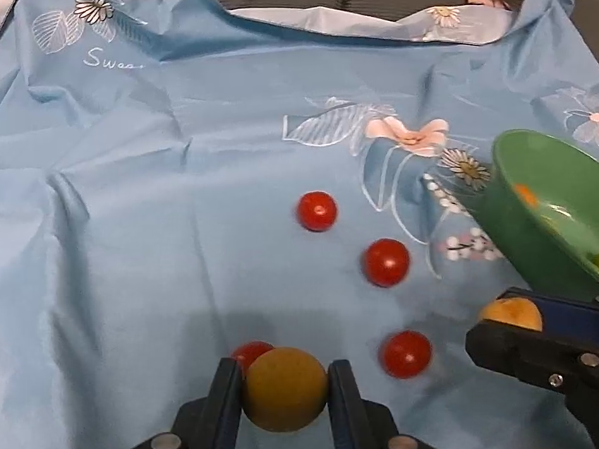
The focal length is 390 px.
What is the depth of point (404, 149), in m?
0.305
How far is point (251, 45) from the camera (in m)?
0.500
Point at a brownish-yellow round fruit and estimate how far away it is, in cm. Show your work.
Pixel: (286, 381)
Endpoints: (285, 347), (285, 431)
Apparent span = 431 − 347 = 84 px
Real span ≈ 2.5 cm
Distance = focal length × real span ÷ apparent span = 390 × 2.5 ÷ 84 = 11.6 cm
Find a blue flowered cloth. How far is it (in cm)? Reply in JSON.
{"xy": [83, 227], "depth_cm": 25.2}
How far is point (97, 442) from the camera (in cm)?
15.3
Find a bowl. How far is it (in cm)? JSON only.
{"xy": [553, 207], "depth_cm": 32.4}
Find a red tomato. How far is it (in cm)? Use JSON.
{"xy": [405, 355], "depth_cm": 20.1}
